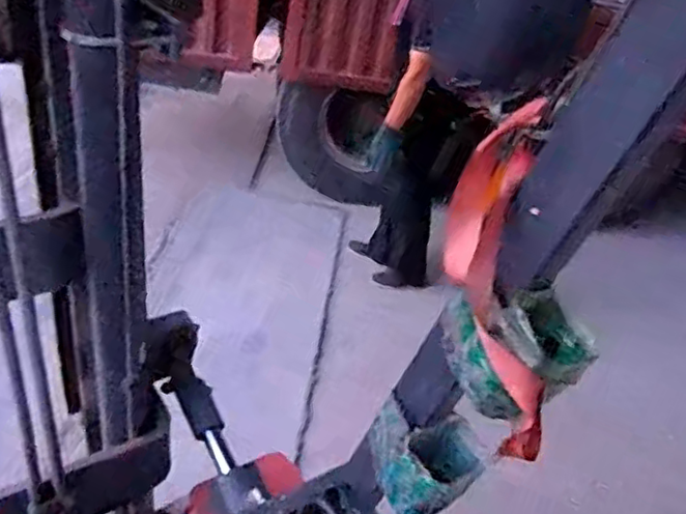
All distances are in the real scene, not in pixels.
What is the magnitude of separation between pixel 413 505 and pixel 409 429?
8.7 cm

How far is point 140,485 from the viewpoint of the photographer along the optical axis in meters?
1.175

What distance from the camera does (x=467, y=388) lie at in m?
0.600

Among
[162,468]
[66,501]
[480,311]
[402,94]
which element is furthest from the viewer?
[402,94]

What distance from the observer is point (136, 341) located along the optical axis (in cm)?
106.8

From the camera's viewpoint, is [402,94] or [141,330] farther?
[402,94]

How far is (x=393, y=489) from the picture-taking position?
77.3 centimetres

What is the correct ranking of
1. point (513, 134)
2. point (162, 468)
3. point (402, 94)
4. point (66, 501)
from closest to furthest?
point (513, 134), point (66, 501), point (162, 468), point (402, 94)

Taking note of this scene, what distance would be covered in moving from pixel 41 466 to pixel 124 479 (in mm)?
188

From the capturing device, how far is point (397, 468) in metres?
0.764

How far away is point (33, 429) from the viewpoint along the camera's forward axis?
95.2 centimetres

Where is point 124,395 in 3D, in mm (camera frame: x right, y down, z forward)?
(-354, 225, 1082)

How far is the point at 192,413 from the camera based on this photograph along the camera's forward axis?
125.2 cm

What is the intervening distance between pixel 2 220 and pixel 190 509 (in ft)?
2.851

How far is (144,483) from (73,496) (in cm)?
13.6

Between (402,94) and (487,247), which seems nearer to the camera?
(487,247)

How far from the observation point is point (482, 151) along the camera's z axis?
21.87 inches

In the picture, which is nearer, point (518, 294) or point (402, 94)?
point (518, 294)

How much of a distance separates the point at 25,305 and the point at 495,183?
65.5 cm

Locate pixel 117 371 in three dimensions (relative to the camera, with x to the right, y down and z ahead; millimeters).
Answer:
(-362, 184, 1069)

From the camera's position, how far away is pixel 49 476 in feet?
3.289

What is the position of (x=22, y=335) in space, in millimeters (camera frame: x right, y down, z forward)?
(-434, 106, 901)

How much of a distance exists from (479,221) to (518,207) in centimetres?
3.5
